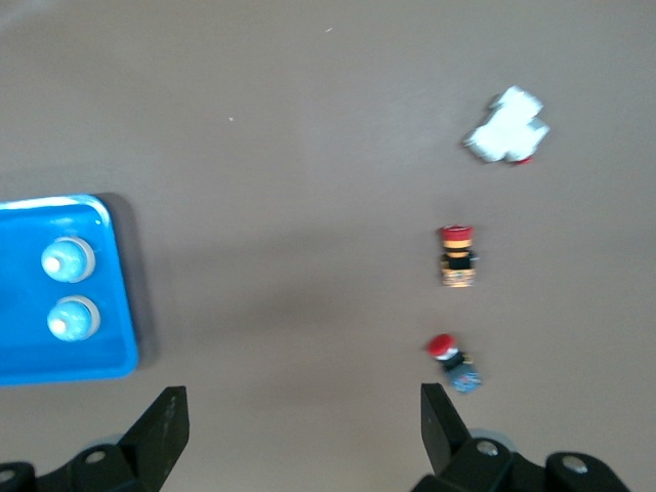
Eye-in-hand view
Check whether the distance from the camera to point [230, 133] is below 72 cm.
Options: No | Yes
Yes
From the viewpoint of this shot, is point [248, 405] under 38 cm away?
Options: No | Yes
No
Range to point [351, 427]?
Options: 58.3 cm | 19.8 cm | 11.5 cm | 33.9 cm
58.3 cm
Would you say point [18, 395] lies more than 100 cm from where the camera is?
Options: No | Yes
No
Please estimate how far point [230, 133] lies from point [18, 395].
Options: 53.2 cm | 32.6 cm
53.2 cm
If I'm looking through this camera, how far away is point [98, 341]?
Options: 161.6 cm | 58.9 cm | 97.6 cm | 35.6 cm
58.9 cm
